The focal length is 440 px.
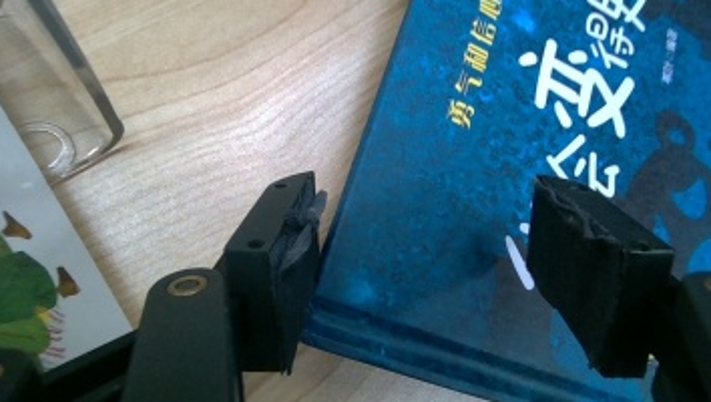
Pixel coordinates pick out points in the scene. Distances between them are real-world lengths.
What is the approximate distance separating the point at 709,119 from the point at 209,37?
0.548 feet

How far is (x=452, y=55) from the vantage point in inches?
4.69

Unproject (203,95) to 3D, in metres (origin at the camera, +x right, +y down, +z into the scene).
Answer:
(-0.044, -0.030, 0.128)

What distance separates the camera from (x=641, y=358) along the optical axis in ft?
0.231

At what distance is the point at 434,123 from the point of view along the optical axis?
113 millimetres

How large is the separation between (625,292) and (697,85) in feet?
0.399

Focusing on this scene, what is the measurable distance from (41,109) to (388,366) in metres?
0.108

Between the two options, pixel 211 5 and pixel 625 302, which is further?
pixel 211 5

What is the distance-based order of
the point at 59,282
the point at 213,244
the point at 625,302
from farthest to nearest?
the point at 213,244, the point at 59,282, the point at 625,302

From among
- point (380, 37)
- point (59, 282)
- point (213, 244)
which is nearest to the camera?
point (59, 282)

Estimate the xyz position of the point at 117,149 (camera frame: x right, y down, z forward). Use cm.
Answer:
(-6.3, -1.4, 12.0)

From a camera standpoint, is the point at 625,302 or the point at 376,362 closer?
the point at 625,302

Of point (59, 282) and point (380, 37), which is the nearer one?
point (59, 282)

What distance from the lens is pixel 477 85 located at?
11.9 centimetres

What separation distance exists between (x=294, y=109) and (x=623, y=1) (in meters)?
0.117

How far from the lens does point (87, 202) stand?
0.378ft

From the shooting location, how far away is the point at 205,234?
12.1 cm

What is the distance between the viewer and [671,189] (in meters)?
0.131

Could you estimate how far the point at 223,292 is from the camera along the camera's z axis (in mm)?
68

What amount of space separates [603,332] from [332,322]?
0.049 m

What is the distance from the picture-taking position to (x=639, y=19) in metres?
0.143

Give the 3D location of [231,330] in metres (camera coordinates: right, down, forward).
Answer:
(-0.017, 0.018, 0.061)

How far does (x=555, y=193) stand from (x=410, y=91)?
0.151ft
